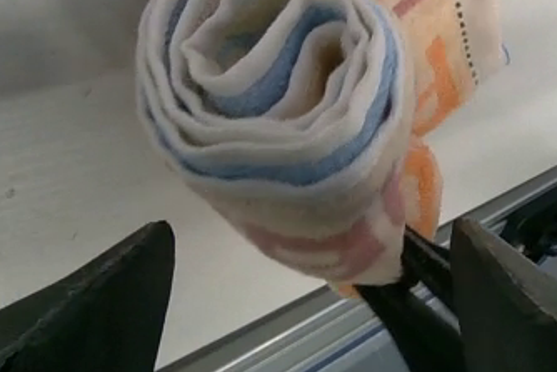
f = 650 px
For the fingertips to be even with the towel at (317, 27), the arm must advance 3.0 centimetres.
